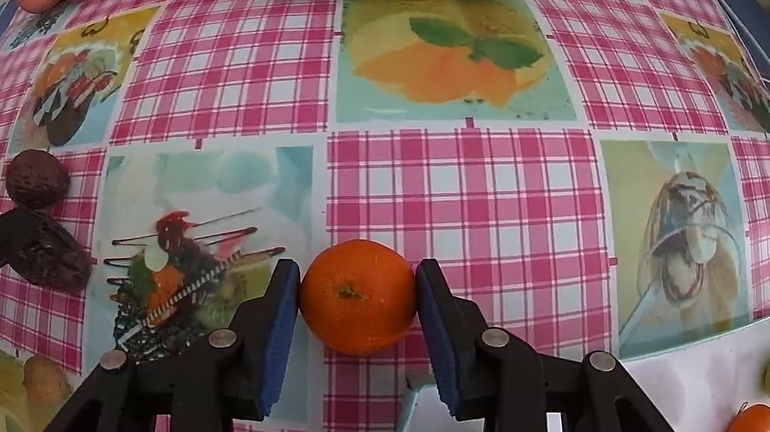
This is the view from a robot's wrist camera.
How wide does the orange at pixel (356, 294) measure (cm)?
Just about 3.7cm.
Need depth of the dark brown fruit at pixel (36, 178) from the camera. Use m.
About 0.142m.
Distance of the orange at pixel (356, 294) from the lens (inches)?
Close to 4.2in.
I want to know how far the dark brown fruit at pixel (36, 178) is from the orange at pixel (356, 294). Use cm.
Just about 17.6cm.
